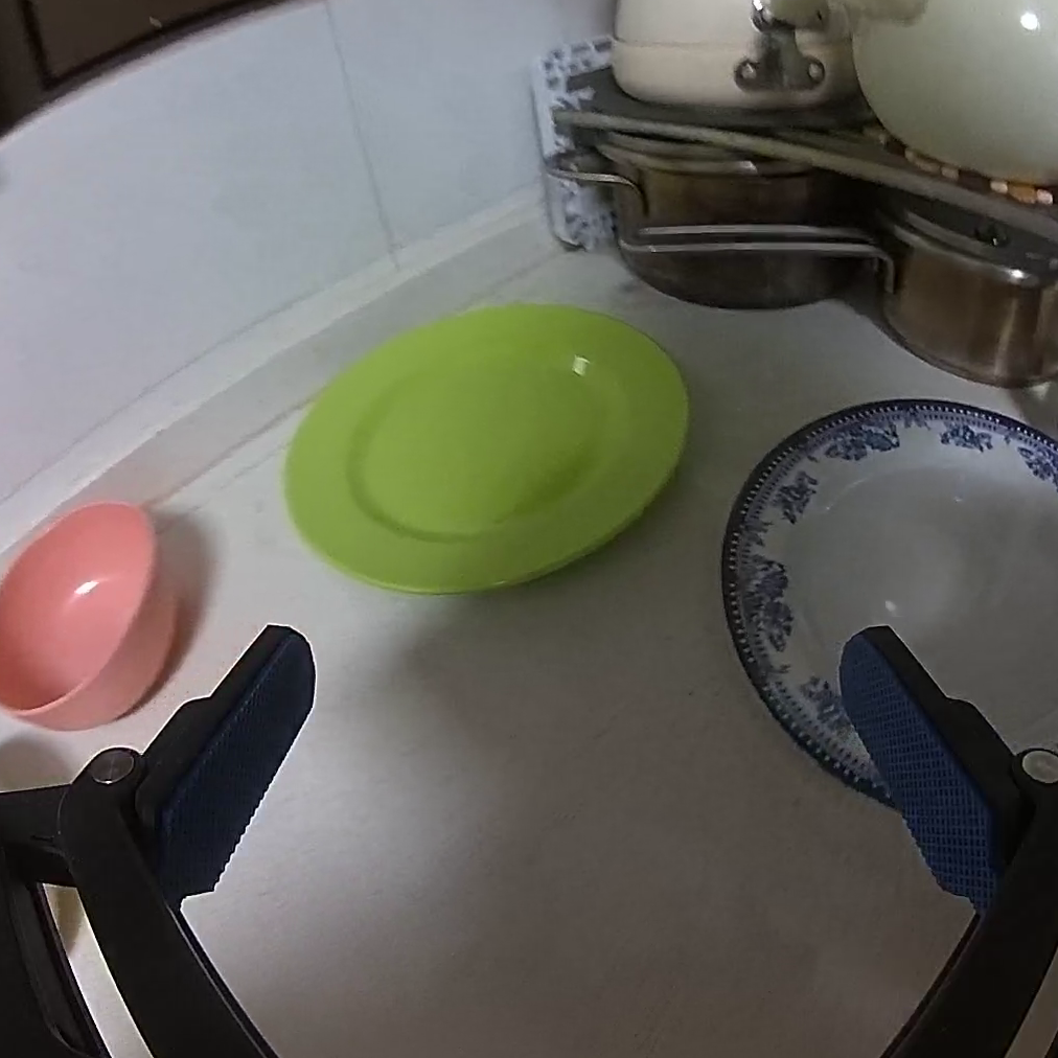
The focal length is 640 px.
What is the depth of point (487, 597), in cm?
26.2
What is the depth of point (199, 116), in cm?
26.8
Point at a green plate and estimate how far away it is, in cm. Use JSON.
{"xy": [488, 447], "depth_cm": 32.5}
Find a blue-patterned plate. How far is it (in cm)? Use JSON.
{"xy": [941, 523], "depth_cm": 25.2}
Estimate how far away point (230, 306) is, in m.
0.334
